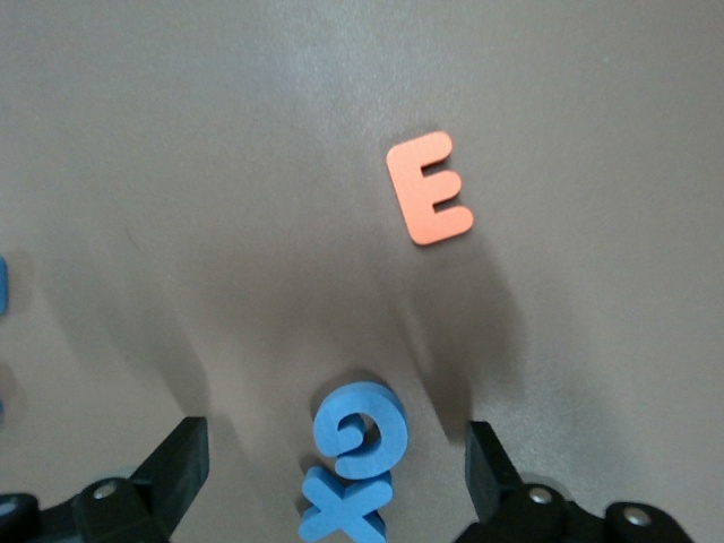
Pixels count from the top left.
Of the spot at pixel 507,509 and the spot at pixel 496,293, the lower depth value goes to the spot at pixel 507,509.
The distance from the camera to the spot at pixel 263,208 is 14.7 cm.
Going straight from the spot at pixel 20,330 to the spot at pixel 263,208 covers 10.2 cm.
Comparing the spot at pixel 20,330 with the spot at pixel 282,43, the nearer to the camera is the spot at pixel 282,43.
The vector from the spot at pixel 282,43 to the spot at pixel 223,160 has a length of 4.1 cm.
